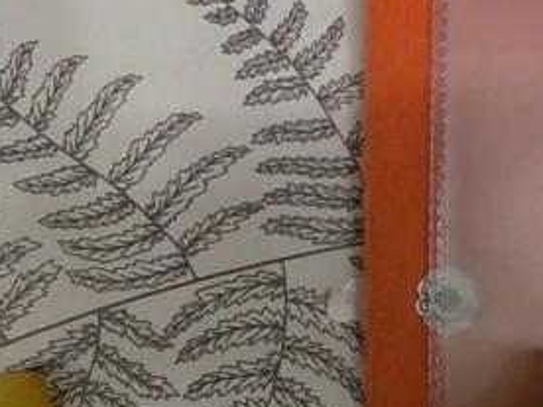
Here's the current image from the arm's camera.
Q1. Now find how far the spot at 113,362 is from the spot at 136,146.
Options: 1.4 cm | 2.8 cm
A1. 2.8 cm

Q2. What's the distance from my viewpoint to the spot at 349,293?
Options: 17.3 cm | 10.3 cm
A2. 10.3 cm

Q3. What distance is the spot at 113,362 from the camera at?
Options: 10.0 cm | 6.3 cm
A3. 10.0 cm

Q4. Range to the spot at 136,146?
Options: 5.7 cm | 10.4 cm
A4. 10.4 cm

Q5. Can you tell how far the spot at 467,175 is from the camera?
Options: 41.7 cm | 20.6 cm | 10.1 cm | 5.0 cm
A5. 10.1 cm

